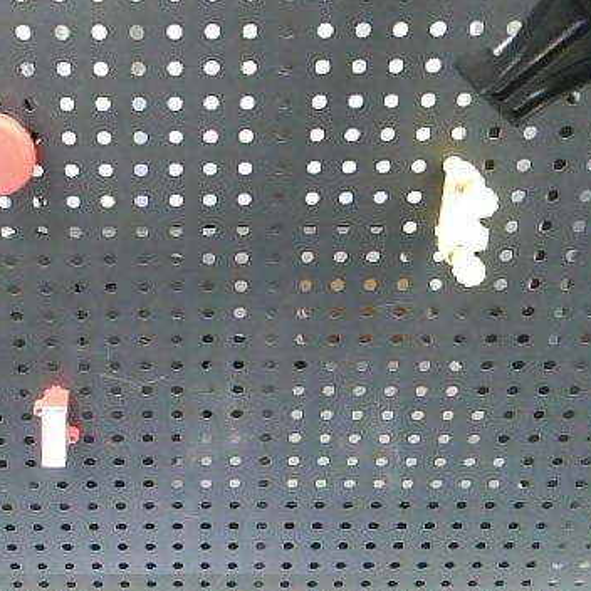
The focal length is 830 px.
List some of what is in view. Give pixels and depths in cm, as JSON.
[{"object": "black perforated pegboard panel", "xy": [121, 240], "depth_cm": 39.2}, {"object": "yellow toggle handle", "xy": [470, 198], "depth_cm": 34.4}]
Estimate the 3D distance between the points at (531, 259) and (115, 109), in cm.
21.3
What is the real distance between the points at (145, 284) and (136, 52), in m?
0.115
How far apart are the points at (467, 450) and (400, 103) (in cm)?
20.5
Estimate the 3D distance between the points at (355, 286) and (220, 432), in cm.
11.0
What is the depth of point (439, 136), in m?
0.371
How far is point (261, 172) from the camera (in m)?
0.376
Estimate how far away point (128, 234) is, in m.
0.390
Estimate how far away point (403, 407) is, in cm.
43.6
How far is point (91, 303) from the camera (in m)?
0.406
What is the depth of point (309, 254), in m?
0.395
